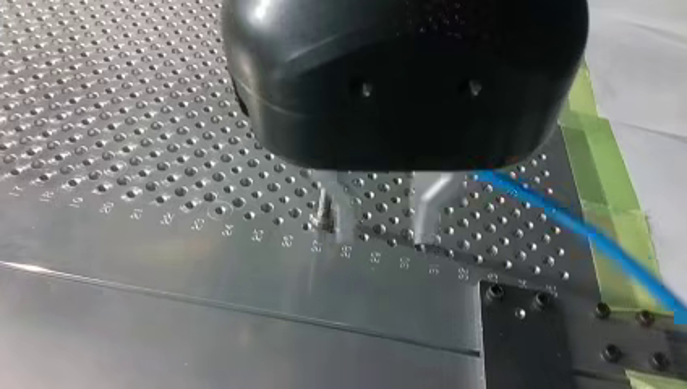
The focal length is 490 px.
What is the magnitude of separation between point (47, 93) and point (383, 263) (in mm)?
296

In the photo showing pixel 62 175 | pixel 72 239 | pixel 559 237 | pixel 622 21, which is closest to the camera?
pixel 72 239

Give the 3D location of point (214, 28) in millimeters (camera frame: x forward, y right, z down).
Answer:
(480, -131, -176)

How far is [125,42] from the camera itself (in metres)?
0.45

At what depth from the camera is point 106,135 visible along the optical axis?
1.205ft

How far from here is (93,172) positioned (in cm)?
34.3

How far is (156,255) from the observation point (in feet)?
1.01

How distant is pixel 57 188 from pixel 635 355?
1.270 ft

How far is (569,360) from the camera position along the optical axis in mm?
296

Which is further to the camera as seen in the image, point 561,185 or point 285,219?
point 561,185

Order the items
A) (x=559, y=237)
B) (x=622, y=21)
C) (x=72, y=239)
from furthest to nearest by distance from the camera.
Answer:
(x=622, y=21) > (x=559, y=237) > (x=72, y=239)

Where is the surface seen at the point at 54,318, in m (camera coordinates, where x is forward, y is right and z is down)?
(0.272, -0.162, 0.060)

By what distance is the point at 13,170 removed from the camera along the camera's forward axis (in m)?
0.34

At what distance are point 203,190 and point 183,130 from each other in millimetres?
68

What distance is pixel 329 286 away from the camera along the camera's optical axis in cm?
30.9

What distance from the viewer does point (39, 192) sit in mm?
326

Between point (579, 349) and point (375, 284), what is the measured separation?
13.1cm

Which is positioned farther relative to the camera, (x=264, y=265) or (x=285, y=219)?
(x=285, y=219)

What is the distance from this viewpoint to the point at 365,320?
0.30 meters

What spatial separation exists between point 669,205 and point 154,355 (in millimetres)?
399

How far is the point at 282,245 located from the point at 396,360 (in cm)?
10.4

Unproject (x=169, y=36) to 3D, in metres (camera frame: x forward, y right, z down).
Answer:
(0.460, -0.167, -0.161)
